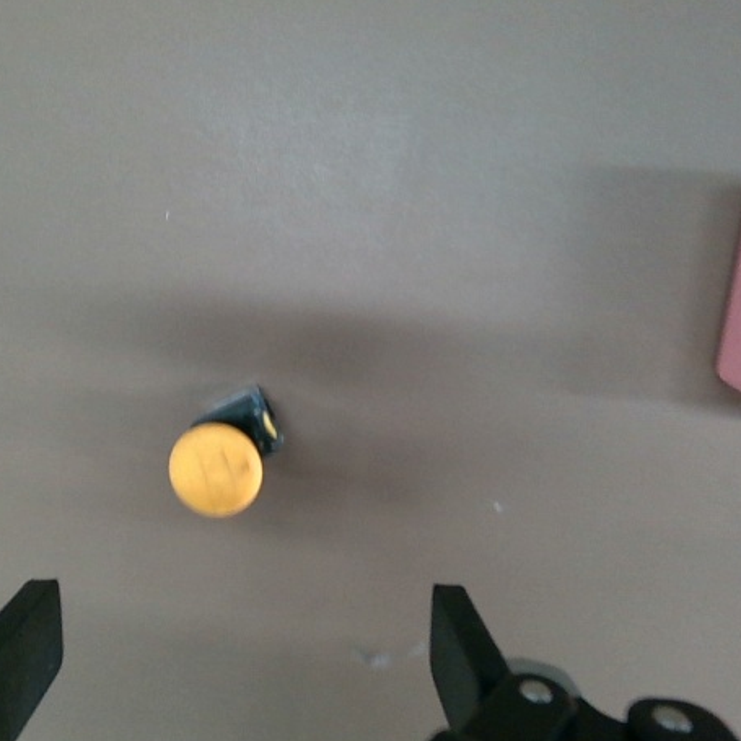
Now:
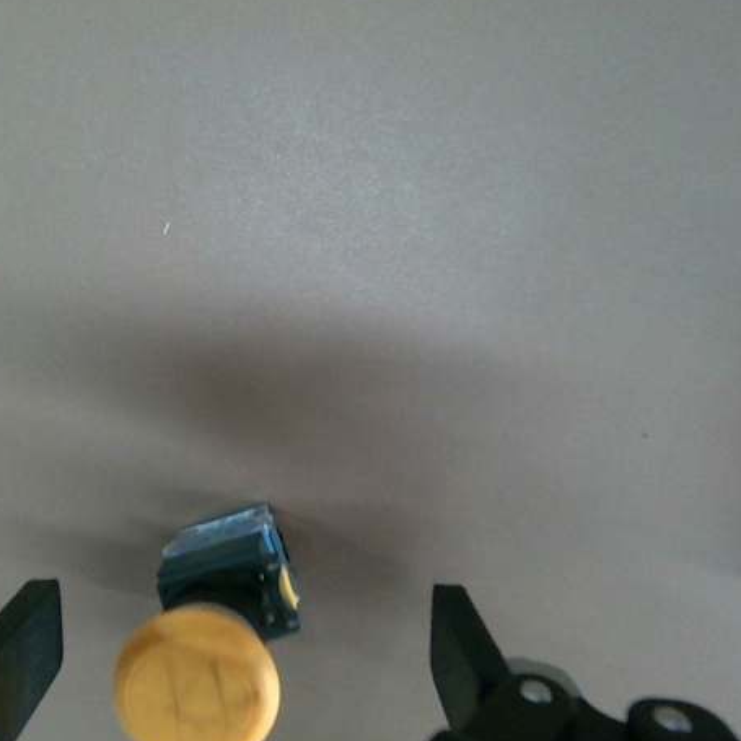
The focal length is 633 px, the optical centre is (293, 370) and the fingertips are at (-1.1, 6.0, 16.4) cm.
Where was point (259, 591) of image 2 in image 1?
[250, 426]
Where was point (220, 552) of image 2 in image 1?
[226, 409]
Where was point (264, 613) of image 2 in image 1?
[256, 440]
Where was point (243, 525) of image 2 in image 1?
[240, 395]
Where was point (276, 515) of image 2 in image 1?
[262, 389]
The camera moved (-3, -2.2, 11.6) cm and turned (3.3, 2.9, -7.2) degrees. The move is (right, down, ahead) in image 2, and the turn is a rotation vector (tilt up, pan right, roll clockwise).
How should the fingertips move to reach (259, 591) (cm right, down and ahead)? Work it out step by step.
Same point in image 1: (250, 426)
Lens distortion: small
With the camera's turn undone = (250, 426) rotated by (-3.3, -2.9, 7.2) degrees = (208, 455)
Shift in y = 455 - 591 = -136 px
Pixels from centre = 455 - 370 = 85 px
Depth = (focal length * move down - pixels from centre * move ahead) / shift = (633 * (-2.2) - 85 * 11.6) / (-136) = (-1392.6 - 986) / (-136) = -2378.6 / (-136) = 17.5 cm
Right of the camera = (x - centre x) * depth / focal length = (259 - 293) * 17.5 / 633 = -0.9 cm
Down from the camera = (y - centre y) * depth / focal length = (591 - 370) * 17.5 / 633 = 6.1 cm
Offset = (right, down, depth) - fingertips = (-0.9, 6.1, 17.5) - (-1.1, 6.0, 16.4) = (0.2, 0.1, 1.1) cm
Between the fingers? maybe
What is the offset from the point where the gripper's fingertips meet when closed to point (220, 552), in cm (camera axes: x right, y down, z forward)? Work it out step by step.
Same point in image 1: (226, 409)
Lens distortion: small
With the camera's turn undone = (226, 409) rotated by (-3.3, -2.9, 7.2) degrees = (186, 435)
Shift in y = 435 - 552 = -117 px
Pixels from centre = 435 - 370 = 65 px
Depth = (focal length * move down - pixels from centre * move ahead) / shift = (633 * (-2.2) - 65 * 11.6) / (-117) = (-1392.6 - 754) / (-117) = -2146.6 / (-117) = 18.3 cm
Right of the camera = (x - centre x) * depth / focal length = (220 - 293) * 18.3 / 633 = -2.1 cm
Down from the camera = (y - centre y) * depth / focal length = (552 - 370) * 18.3 / 633 = 5.3 cm
Offset = (right, down, depth) - fingertips = (-2.1, 5.3, 18.3) - (-1.1, 6.0, 16.4) = (-1.0, -0.7, 1.9) cm
Between the fingers? no
